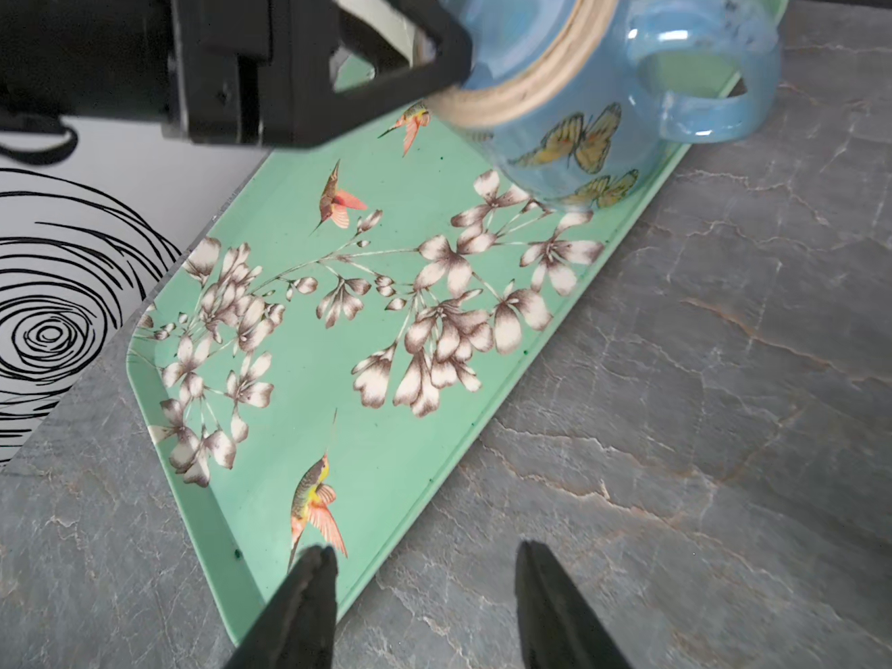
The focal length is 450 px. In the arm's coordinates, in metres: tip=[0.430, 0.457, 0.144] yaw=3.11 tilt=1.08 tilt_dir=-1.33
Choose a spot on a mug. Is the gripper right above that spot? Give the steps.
Mug: at (576, 136)
Where the gripper would land: (555, 581)
Offset right in the picture ≈ 0.051 m
Offset up in the picture ≈ 0.140 m
Picture right, in the arm's axes = (cos(yaw), sin(yaw)) = (cos(3.11), sin(3.11)) = (-1.000, 0.032)
Picture up, in the arm's axes = (-sin(yaw), cos(yaw)) = (-0.032, -1.000)
Move = offset right * picture right + offset up * picture up = 0.051 * (-1.000, 0.032) + 0.140 * (-0.032, -1.000) = (-0.055, -0.138) m
New position = tip + move = (0.430, 0.457) + (-0.055, -0.138) = (0.375, 0.319) m
Length of the move = sqrt((-0.055)^2 + (-0.138)^2) = 0.149 m
Lined up (within 0.02 m)? 0.149 >= 0.02, so no
